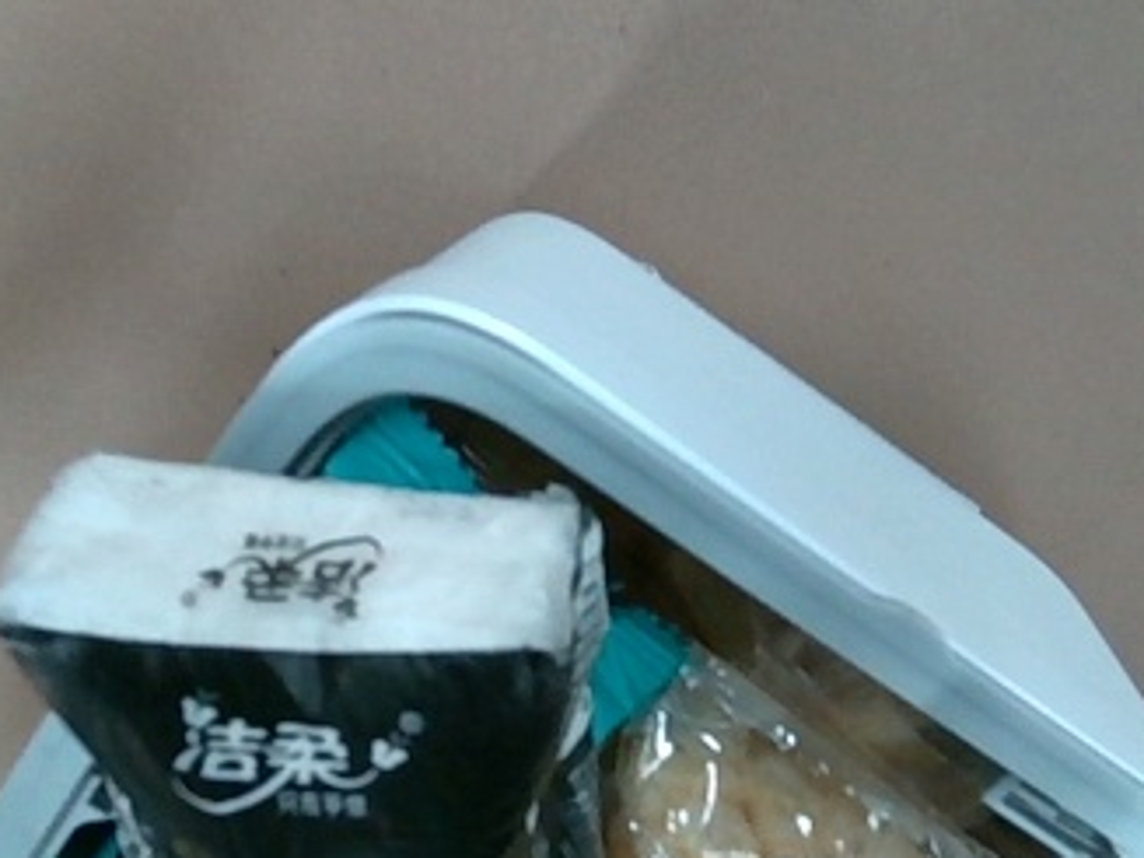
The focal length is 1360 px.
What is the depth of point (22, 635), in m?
0.113
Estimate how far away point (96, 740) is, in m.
0.122
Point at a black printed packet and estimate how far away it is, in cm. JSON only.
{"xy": [316, 691], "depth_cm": 11.6}
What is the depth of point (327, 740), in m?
0.120
